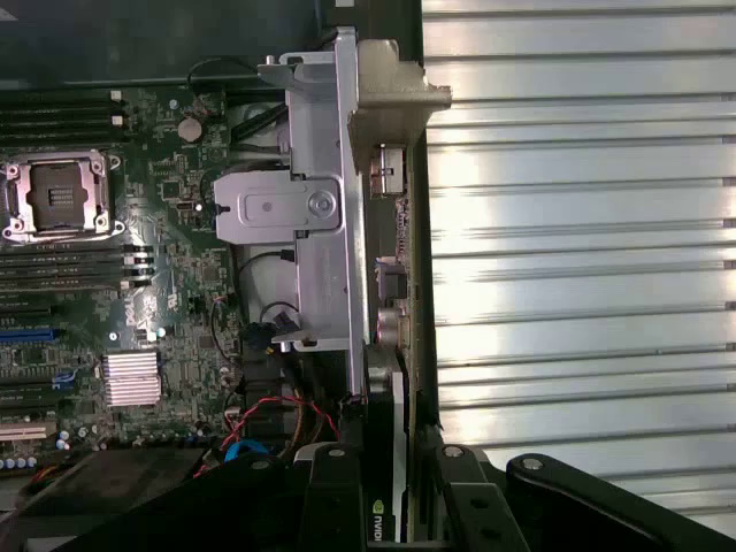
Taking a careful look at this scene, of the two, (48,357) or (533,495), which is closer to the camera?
(533,495)

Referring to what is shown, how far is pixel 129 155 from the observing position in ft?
1.38

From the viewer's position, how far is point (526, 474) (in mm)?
97

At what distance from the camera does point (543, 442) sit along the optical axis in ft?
1.27

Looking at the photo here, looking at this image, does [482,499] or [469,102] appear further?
[469,102]

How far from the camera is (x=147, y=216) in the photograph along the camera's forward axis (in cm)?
42.3

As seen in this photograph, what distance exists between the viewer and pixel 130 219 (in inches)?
16.64

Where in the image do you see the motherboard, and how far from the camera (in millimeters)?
(148,286), 424 millimeters

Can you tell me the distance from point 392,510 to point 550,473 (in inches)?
2.11

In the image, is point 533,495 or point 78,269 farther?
point 78,269

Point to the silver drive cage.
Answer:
(315, 219)

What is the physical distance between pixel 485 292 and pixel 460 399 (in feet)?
0.31

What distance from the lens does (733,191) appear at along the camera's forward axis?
0.37 metres

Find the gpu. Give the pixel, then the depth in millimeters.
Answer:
(383, 483), 131 millimeters

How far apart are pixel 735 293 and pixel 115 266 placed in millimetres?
548

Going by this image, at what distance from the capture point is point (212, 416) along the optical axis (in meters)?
0.43

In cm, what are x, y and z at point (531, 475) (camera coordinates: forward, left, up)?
(9.7, -3.5, -4.2)

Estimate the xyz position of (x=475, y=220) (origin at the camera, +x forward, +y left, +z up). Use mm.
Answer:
(387, -93, 52)

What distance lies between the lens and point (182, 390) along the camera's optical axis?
16.82 inches

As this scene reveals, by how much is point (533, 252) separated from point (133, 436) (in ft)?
1.32
